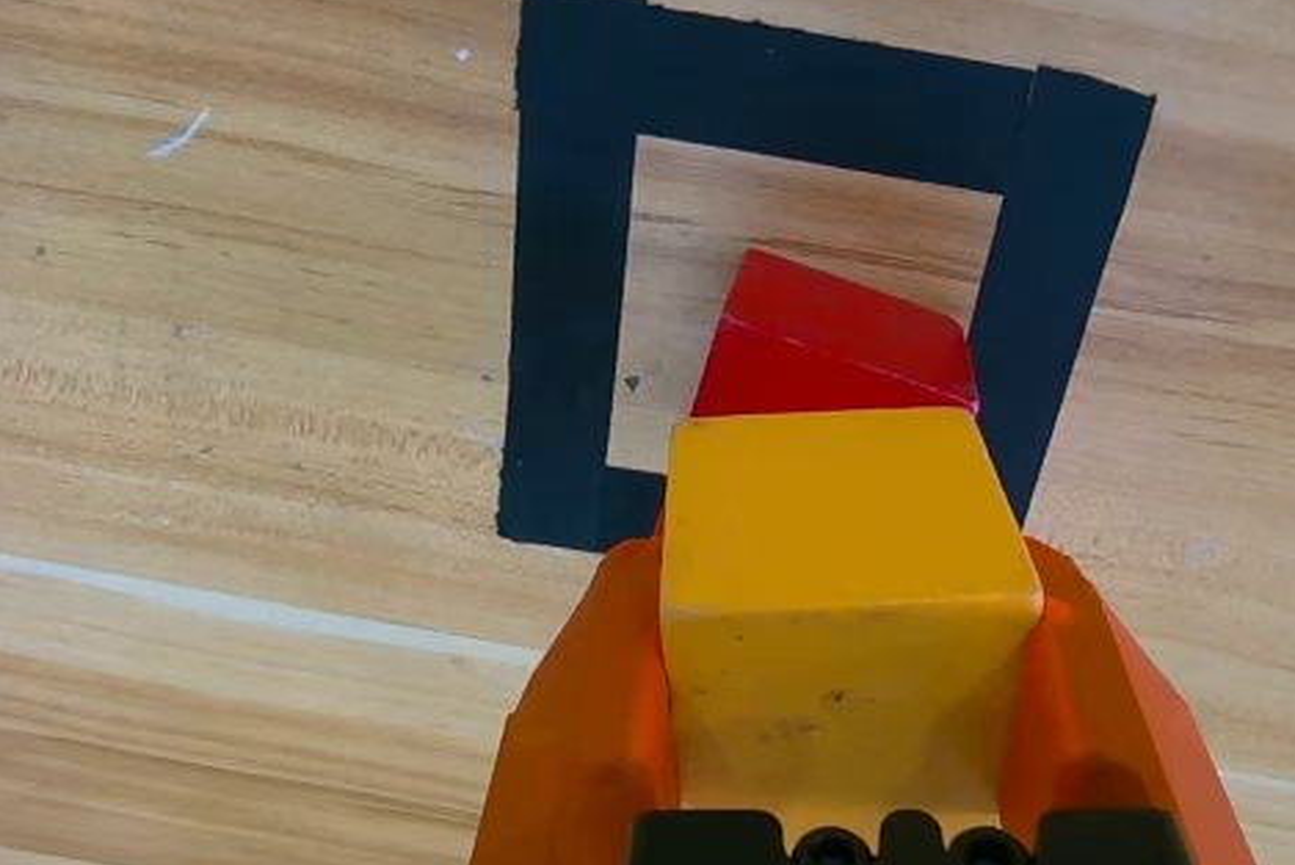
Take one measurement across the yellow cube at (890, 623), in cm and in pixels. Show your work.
Real span ≈ 4.1 cm
Edge pixels: (662, 634), (1037, 617)
Apparent span = √((1037 - 662)² + (634 - 617)²) = 375 px
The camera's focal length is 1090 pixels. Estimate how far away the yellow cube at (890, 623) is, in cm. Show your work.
Distance = focal length · real span / apparent span = 1090 · 4.1 / 375 = 11.9 cm
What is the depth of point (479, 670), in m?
0.236
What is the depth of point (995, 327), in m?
0.192
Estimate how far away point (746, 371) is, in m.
0.157
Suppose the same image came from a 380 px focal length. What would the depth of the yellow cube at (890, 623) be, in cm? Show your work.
Distance = focal length · real span / apparent span = 380 · 4.1 / 375 = 4.2 cm
